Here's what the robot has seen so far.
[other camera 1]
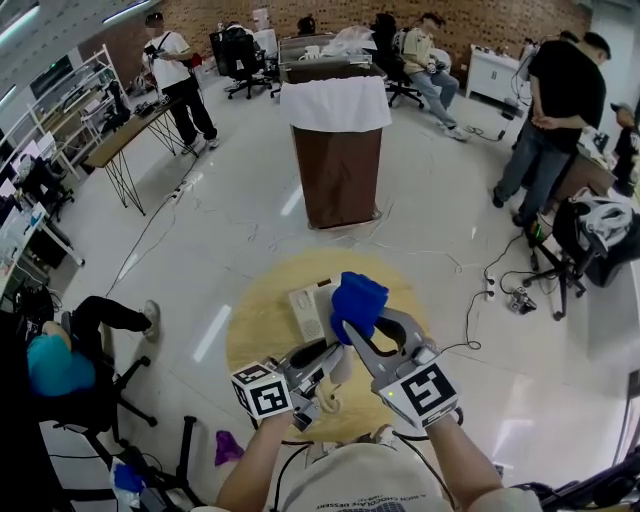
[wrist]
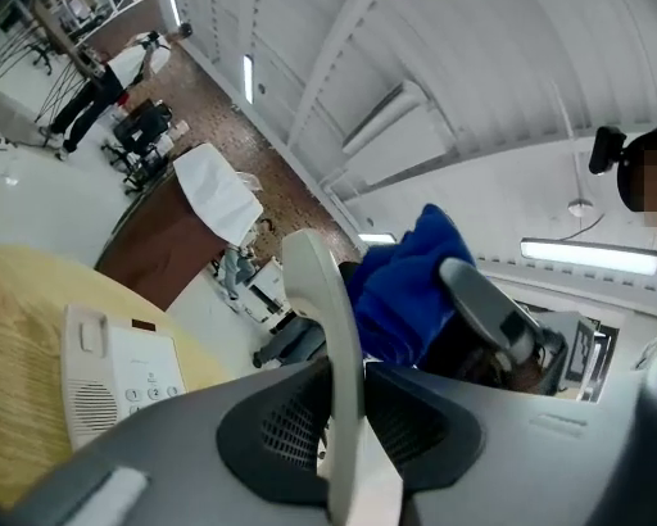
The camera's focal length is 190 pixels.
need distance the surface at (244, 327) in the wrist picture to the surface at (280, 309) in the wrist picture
5.3 ft.

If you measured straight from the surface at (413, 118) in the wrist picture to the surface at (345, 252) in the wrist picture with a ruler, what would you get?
11.4 ft.

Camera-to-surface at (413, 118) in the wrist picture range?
4.6 ft.

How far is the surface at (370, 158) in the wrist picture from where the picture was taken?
7.3 ft.

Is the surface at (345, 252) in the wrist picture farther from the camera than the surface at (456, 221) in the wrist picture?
Yes.

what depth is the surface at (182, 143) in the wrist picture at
10.4 ft.

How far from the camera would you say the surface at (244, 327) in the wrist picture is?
7.2 ft.

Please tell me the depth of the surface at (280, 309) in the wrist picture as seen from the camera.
12.4 ft.

